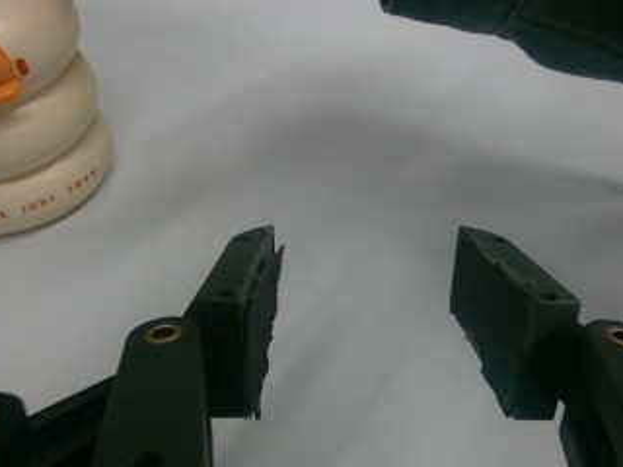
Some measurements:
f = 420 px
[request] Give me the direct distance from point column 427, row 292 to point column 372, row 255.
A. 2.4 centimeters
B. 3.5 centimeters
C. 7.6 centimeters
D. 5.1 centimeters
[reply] B. 3.5 centimeters
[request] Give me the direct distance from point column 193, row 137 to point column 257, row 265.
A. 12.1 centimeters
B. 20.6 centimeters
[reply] B. 20.6 centimeters
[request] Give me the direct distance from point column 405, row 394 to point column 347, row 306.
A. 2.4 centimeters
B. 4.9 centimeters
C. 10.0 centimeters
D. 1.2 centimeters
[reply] B. 4.9 centimeters
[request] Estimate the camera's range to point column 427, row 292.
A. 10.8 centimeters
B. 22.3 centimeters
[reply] B. 22.3 centimeters
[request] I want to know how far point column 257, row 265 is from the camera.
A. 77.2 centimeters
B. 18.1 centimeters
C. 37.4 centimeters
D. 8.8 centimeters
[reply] D. 8.8 centimeters
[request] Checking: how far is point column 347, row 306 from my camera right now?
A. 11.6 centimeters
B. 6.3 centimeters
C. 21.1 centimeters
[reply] C. 21.1 centimeters
